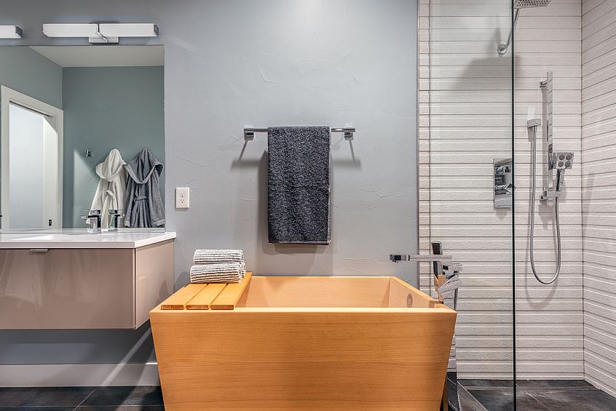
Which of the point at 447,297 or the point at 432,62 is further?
the point at 432,62

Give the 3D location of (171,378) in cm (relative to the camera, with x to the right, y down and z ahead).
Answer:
(-46, 59, 153)

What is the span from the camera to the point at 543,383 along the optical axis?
2.24 meters

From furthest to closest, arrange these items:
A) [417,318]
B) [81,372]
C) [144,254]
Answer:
[81,372] > [144,254] > [417,318]

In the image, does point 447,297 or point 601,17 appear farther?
point 601,17

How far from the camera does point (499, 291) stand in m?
1.57

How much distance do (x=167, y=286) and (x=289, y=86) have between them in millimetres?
1210

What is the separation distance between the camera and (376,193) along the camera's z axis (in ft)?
7.97

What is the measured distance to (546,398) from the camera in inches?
83.8

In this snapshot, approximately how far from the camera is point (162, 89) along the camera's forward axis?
2390 millimetres

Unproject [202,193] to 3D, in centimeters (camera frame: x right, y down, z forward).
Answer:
(-56, -6, 239)

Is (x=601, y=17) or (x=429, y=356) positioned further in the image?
(x=601, y=17)

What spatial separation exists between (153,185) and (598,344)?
7.57 feet

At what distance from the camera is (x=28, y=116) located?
233 centimetres

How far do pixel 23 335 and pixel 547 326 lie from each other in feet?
8.64

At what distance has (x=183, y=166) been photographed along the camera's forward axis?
239 centimetres

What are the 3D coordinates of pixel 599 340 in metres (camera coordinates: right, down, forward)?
(1.36, 0.63, 2.25)

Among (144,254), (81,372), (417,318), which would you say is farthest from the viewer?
(81,372)

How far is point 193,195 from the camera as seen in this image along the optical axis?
238 centimetres

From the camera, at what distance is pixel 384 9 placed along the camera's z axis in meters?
2.44

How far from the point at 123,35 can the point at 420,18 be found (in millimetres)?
1529

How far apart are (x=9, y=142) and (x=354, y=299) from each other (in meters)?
1.96

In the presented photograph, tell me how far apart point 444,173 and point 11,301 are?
6.34 ft
